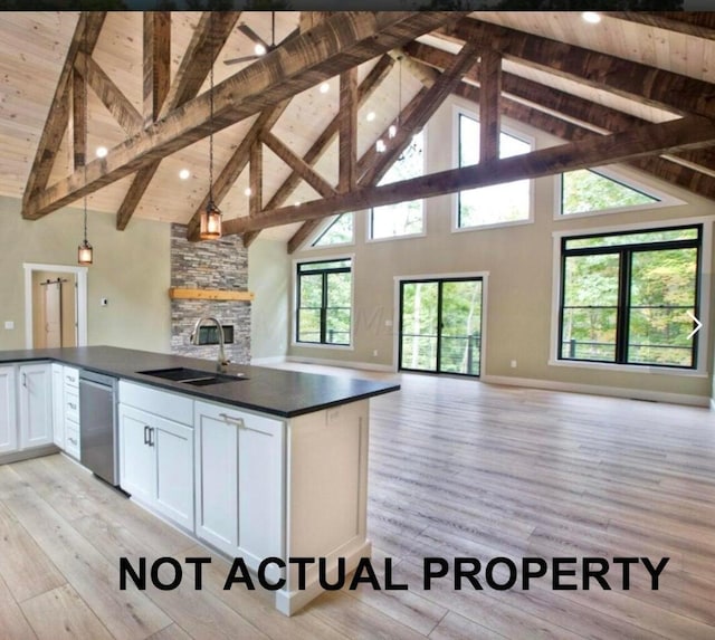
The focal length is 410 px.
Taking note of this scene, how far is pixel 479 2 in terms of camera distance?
288 cm

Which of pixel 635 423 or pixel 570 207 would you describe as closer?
pixel 635 423

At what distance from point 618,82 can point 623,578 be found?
416cm

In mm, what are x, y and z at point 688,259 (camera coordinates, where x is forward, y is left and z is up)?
(6078, -4872, 887)

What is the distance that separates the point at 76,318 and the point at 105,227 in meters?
1.76

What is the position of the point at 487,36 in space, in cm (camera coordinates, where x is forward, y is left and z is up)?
(486, -153, 334)

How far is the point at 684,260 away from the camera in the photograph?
611 centimetres

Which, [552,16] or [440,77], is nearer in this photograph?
[552,16]

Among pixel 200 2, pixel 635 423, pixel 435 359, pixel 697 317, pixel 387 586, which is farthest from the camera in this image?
pixel 435 359

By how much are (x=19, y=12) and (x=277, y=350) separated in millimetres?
7703

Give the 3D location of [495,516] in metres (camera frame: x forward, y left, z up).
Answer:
(2.72, -0.91, -1.29)

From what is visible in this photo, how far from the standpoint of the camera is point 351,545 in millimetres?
2156

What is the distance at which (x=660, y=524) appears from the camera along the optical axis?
2.65 m

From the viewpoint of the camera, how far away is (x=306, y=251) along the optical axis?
10688 millimetres

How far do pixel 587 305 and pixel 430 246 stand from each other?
3.12 m

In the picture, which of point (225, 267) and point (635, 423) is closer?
point (635, 423)

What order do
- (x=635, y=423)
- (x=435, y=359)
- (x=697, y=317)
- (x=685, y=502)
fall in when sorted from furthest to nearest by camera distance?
(x=435, y=359)
(x=697, y=317)
(x=635, y=423)
(x=685, y=502)

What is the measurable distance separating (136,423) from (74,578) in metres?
0.88

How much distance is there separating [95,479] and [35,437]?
35.9 inches

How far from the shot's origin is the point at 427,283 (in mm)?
8688

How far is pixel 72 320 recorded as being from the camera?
755 centimetres

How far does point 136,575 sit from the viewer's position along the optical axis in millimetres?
2090

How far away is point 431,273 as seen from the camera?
8531mm
